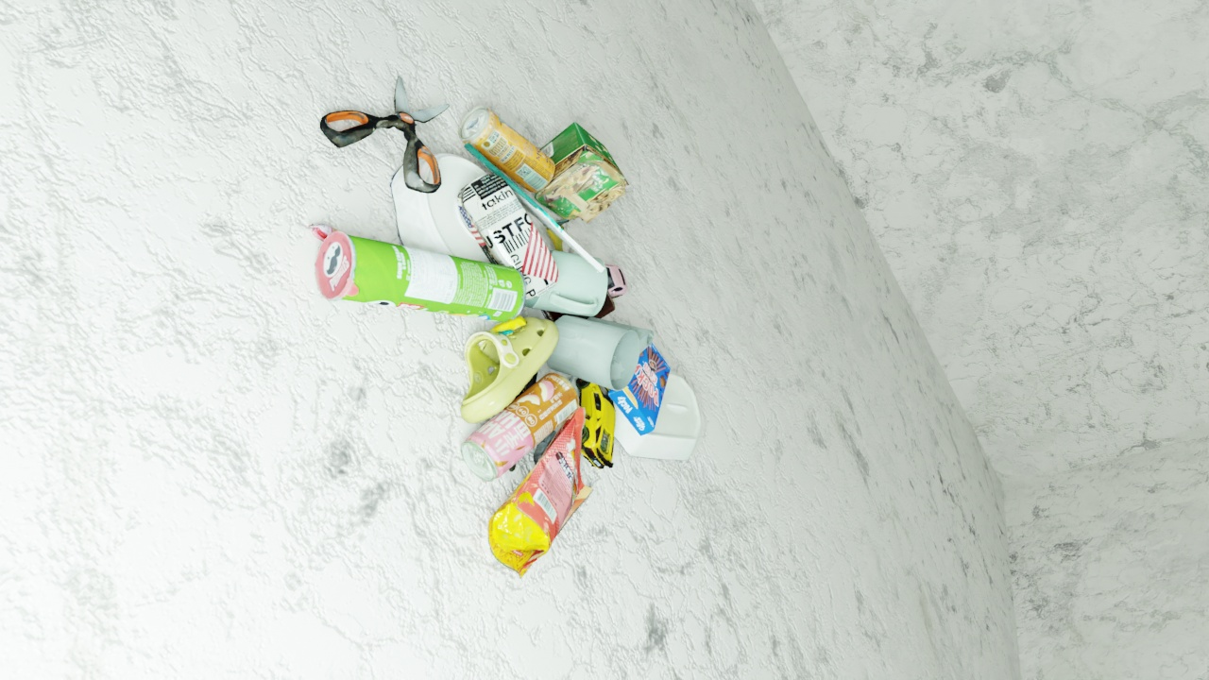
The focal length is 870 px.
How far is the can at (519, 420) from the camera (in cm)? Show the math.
Endpoints: (470, 469), (574, 382)
Real span ≈ 15.7 cm
Span in the image = √((574 - 470)² + (469 - 382)²) = 136 px
Distance = focal length · real span / span in the image = 870 · 15.7 / 136 = 100.4 cm
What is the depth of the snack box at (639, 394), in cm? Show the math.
Endpoints: (649, 343), (640, 435)
Real span ≈ 13.4 cm
Span in the image = √((649 - 640)² + (435 - 343)²) = 92 px
Distance = focal length · real span / span in the image = 870 · 13.4 / 92 = 126.7 cm
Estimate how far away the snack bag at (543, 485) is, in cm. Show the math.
Endpoints: (584, 419), (488, 542)
Real span ≈ 18.6 cm
Span in the image = √((584 - 488)² + (542 - 419)²) = 156 px
Distance = focal length · real span / span in the image = 870 · 18.6 / 156 = 103.7 cm
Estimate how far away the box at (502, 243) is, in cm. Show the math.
Endpoints: (472, 181), (545, 291)
Real span ≈ 16.4 cm
Span in the image = √((545 - 472)² + (291 - 181)²) = 132 px
Distance = focal length · real span / span in the image = 870 · 16.4 / 132 = 108.1 cm
